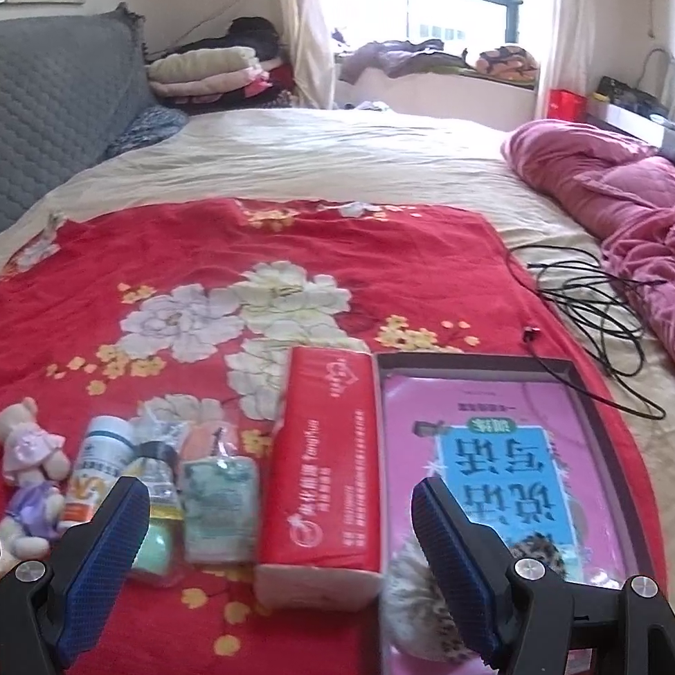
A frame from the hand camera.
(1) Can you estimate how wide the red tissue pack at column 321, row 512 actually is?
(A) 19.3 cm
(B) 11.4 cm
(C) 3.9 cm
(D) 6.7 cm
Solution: (D) 6.7 cm
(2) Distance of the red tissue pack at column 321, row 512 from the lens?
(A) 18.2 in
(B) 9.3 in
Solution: (B) 9.3 in
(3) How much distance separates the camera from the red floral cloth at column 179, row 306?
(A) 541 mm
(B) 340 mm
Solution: (A) 541 mm
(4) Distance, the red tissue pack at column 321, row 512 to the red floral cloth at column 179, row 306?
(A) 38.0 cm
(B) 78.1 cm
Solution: (A) 38.0 cm
